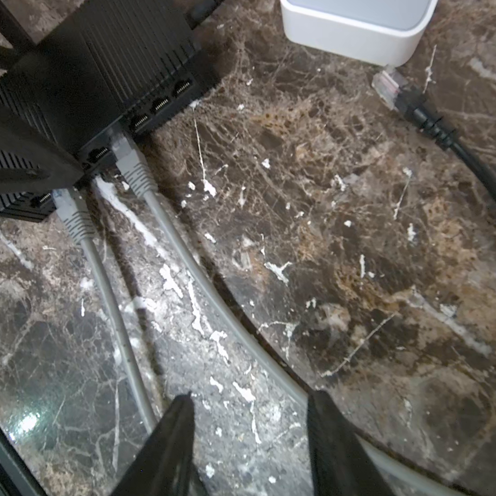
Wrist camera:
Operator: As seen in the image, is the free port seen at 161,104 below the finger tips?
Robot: no
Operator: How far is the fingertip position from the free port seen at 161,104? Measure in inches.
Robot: 5.6
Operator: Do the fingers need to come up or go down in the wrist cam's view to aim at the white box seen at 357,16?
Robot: up
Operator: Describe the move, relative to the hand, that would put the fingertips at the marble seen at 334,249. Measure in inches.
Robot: 1.7 to the right, 0.5 up and 2.8 forward
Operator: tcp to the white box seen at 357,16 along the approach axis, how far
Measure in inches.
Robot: 4.0
